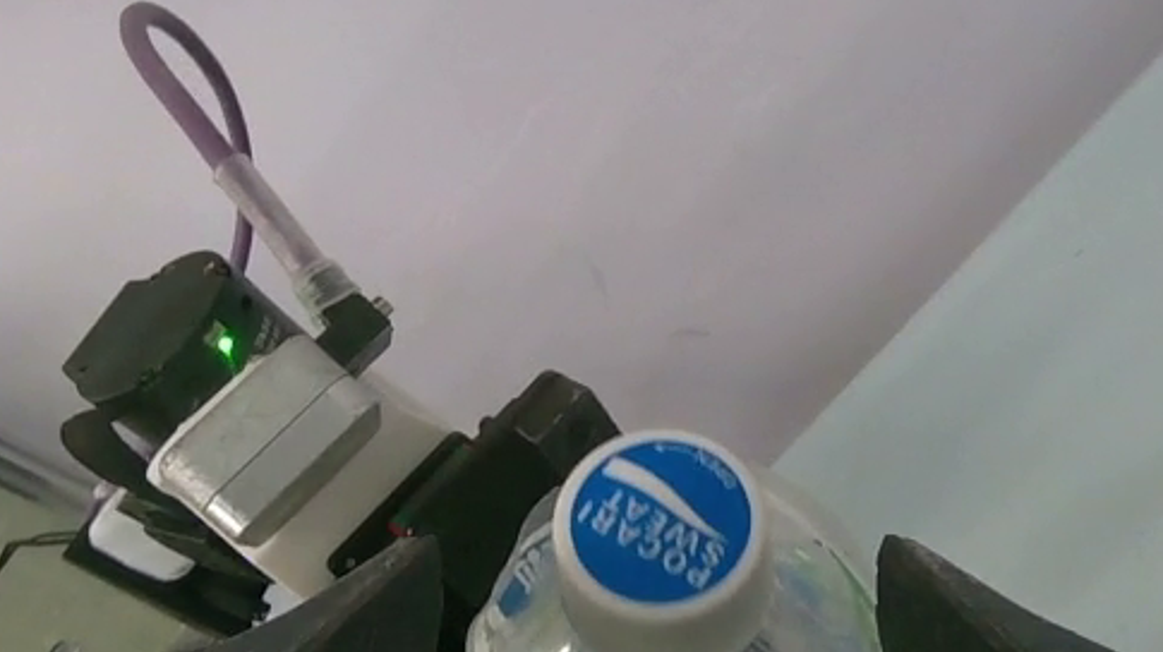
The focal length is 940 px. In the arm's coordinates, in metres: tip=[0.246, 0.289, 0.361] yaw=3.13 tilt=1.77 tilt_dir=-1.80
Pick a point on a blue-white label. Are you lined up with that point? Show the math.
Blue-white label: at (663, 518)
Where the gripper would land, going straight down: (786, 644)
Gap right in the image ~ 0.011 m (measured in the arm's xy plane; from this camera angle, the point appears left of the landing spot)
Gap up in the image ~ -0.008 m (measured in the arm's xy plane; from this camera angle, the point appears above the landing spot)
Image right, in the arm's axes = (cos(yaw), sin(yaw)) = (cos(3.13), sin(3.13)) = (-1.000, 0.012)
Image up, in the arm's axes = (-sin(yaw), cos(yaw)) = (-0.012, -1.000)
Move = gap right * image right + gap up * image up = 0.011 * (-1.000, 0.012) + (-0.008) * (-0.012, -1.000) = (-0.011, 0.008) m
Goal = tip + move = (0.246, 0.289) + (-0.011, 0.008) = (0.235, 0.297) m
Distance to move = sqrt((-0.011)**2 + 0.008**2) = 0.014 m
Lined up (within 0.02 m)? 0.014 < 0.02, so yes
